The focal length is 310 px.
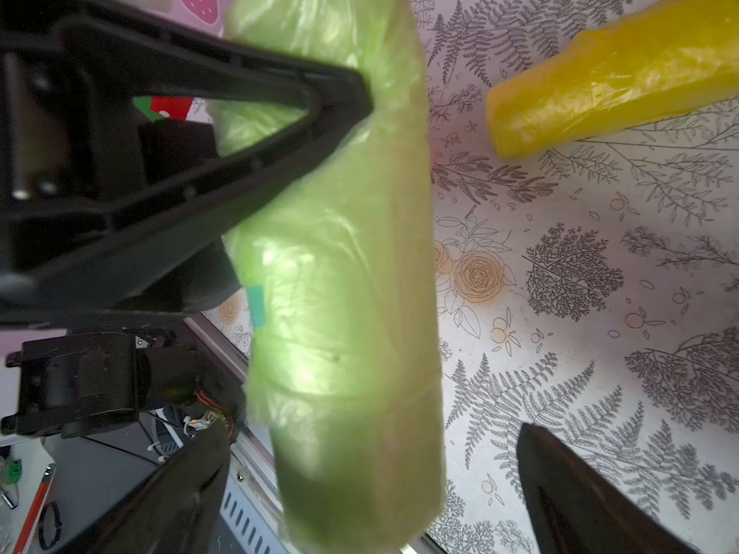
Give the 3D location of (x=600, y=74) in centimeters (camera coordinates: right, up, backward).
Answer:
(14.3, 11.7, -18.9)

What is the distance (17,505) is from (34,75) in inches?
33.38

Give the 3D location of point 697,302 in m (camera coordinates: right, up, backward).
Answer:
(0.196, -0.014, -0.186)

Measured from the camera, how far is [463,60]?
0.277 metres

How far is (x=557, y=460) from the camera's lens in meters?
0.078

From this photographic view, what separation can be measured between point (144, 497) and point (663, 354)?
0.258 m

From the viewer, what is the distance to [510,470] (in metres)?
0.219

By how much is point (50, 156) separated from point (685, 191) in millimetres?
297

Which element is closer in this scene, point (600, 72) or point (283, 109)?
point (283, 109)

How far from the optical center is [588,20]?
23.4 cm

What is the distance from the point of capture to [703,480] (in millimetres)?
176

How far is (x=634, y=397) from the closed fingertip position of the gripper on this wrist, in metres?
0.192

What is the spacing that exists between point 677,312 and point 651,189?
7.5 centimetres

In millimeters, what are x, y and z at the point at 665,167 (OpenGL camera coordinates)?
(194, 67, -201)

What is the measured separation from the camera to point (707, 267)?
0.608ft

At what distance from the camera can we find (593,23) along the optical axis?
0.232m

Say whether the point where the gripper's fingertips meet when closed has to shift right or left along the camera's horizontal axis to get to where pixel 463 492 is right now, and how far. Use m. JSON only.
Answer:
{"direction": "right", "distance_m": 0.069}

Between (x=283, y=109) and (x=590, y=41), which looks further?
(x=590, y=41)

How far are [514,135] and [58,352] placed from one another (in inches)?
15.23

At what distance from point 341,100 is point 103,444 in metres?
0.604

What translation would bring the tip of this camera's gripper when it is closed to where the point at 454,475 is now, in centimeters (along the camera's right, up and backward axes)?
(6.3, -9.0, -14.0)

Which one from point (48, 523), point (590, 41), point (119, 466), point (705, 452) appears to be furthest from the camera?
point (48, 523)

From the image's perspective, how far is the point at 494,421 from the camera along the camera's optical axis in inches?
8.97

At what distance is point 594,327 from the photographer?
0.680 feet

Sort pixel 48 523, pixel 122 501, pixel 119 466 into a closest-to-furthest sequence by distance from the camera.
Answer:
pixel 122 501 < pixel 119 466 < pixel 48 523

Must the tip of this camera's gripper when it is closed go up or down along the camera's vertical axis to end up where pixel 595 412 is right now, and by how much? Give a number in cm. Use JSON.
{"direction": "down", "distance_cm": 3.3}

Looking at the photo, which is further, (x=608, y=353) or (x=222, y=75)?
(x=608, y=353)
